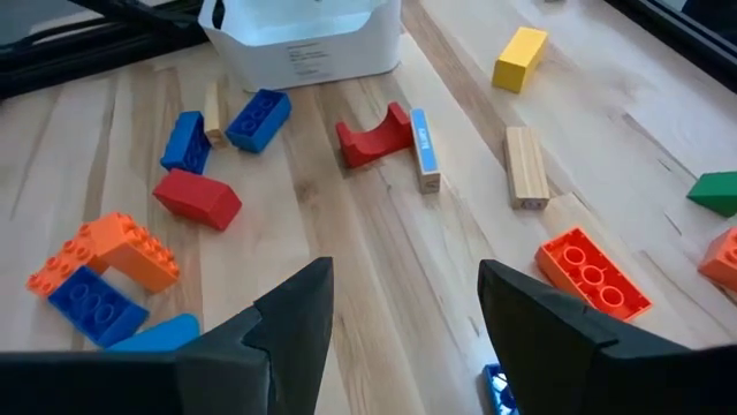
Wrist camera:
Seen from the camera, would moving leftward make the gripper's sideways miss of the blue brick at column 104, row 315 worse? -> No.
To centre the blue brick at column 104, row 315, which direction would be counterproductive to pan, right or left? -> Right.
